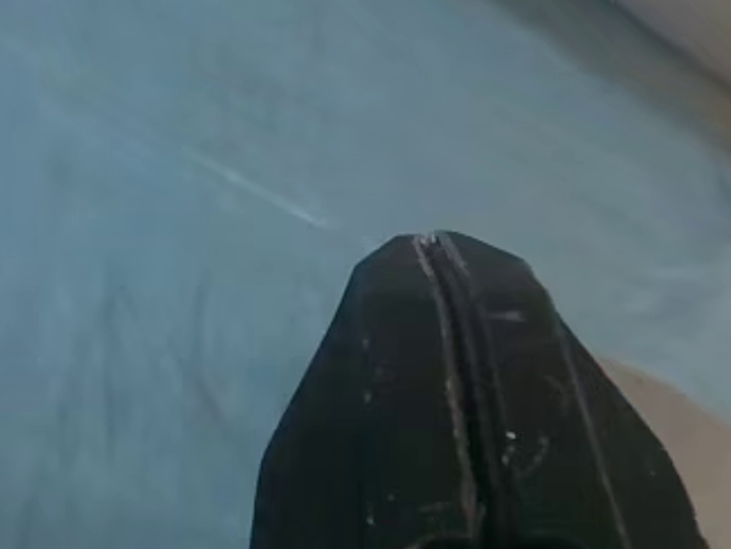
Query: The spot at [457, 23] and the spot at [277, 64]: which of them is farther from the lens?
Result: spot at [457, 23]
Query: From where this photo was taken, how far away is the spot at [115, 448]? Report lengths in millimetres. Leave out the unit.
Result: 159
Query: camera to the spot at [293, 534] distance pls
Report lengths in millimetres. Leave out the unit.
Result: 63
Query: If I'm looking through this camera, how far away is the spot at [257, 165]? Report lengths in millimetres. Leave out the unit.
Result: 244
Query: please estimate depth for the spot at [109, 331]
Report lengths in millimetres. Leave out the unit.
Result: 175
Query: The spot at [417, 28] is how far from the camera? Report lengths in millimetres. Leave out the unit.
Result: 389
Query: What distance separates the spot at [109, 331] from the spot at [293, 534]? Report lengths in millimetres. Leave out the unit.
Result: 122
